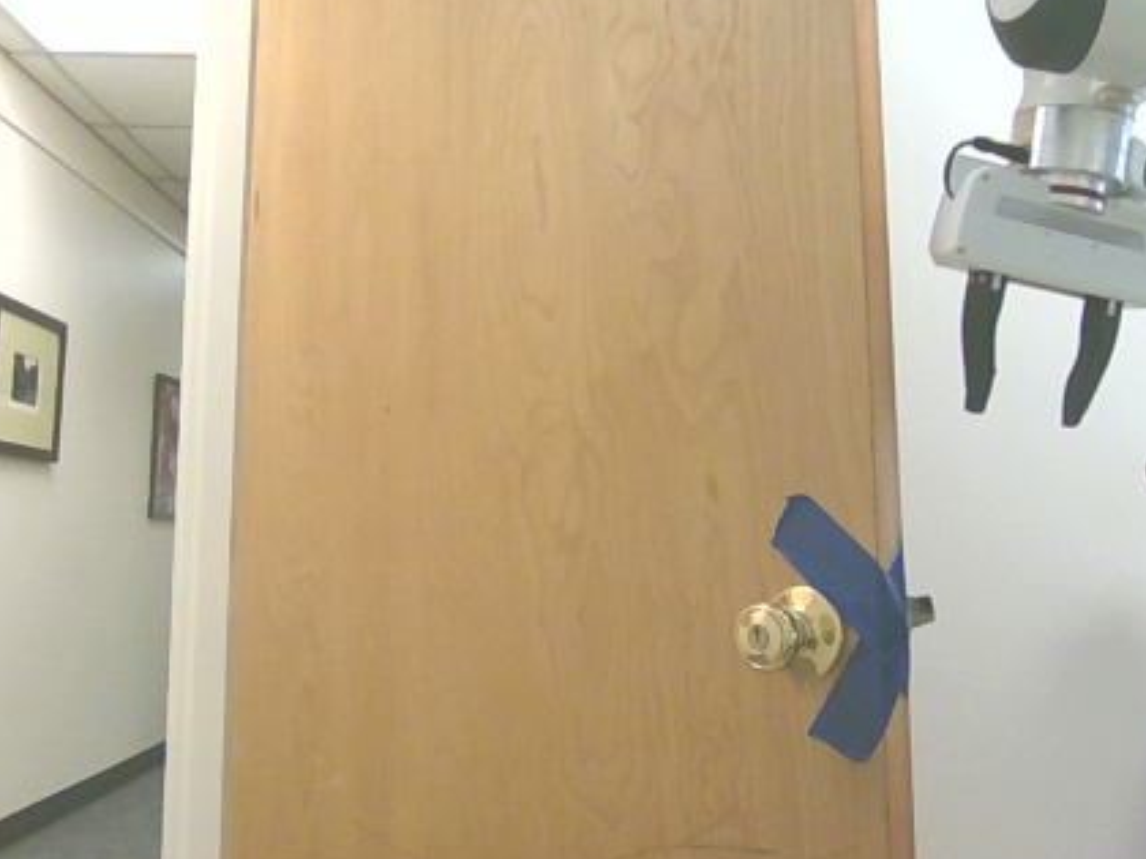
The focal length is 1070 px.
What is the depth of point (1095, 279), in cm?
78.8
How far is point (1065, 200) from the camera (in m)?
0.776
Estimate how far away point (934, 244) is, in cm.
76.4
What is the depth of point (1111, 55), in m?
0.679
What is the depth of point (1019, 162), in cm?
77.7
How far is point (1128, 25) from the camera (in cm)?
66.1
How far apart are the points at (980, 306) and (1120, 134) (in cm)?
15.5
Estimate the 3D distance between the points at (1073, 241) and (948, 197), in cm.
10.4
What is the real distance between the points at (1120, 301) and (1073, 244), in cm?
6.4
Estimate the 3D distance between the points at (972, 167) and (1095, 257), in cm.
12.2
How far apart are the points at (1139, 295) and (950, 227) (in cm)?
17.1
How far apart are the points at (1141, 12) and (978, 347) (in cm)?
24.0
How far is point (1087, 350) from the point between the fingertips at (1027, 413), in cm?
6.7
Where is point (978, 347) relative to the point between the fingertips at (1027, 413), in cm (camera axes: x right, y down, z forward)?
-4.4, -4.8, -2.1
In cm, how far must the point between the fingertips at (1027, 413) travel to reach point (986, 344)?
6.8
